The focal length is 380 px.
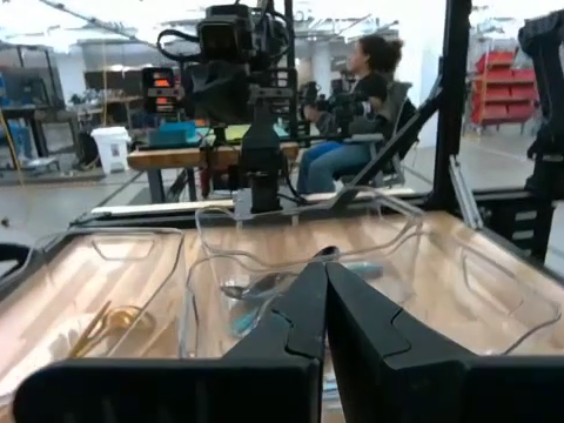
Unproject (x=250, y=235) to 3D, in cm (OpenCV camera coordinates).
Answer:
(-5.6, 4.4, 69.7)

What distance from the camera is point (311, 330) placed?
6.6 cm

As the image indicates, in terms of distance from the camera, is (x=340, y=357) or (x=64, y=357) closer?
(x=340, y=357)

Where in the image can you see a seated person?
[375,89]

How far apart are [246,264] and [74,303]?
0.236 metres

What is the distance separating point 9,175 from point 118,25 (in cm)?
246.2

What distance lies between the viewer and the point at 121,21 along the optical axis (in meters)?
5.037

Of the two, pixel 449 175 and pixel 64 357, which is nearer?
pixel 64 357

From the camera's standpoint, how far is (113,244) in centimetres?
69.7

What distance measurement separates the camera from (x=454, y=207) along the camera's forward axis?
0.763m

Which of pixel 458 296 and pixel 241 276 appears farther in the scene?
pixel 241 276

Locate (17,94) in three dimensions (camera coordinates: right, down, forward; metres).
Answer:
(-3.462, -1.529, 5.026)

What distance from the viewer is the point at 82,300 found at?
50.8cm

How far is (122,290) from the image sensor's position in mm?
528

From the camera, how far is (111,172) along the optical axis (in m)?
5.101

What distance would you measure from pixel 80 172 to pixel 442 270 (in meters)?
5.675

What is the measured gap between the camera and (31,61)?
4.997 metres

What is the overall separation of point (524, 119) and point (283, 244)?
6.054 m
